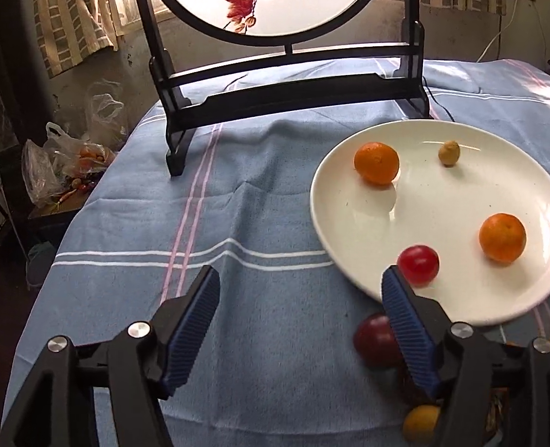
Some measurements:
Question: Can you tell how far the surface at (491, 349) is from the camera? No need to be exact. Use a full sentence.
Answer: From the lens, the surface at (491, 349) is about 0.06 meters away.

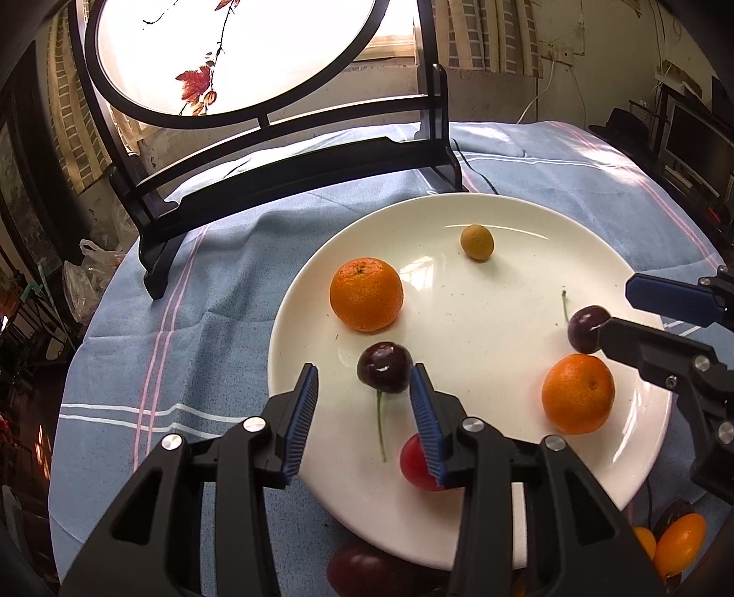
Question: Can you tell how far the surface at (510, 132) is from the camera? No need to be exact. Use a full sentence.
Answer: From the lens, the surface at (510, 132) is about 0.39 meters away.

